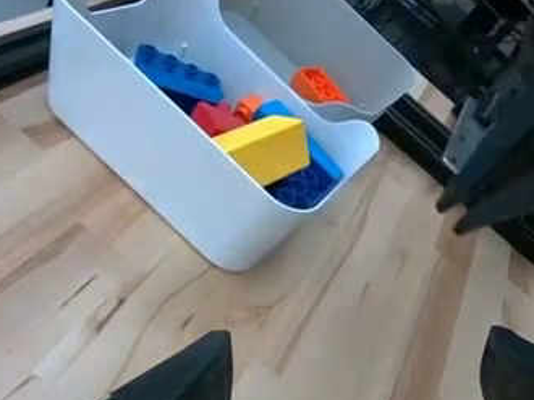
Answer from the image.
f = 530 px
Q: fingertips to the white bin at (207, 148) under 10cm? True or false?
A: false
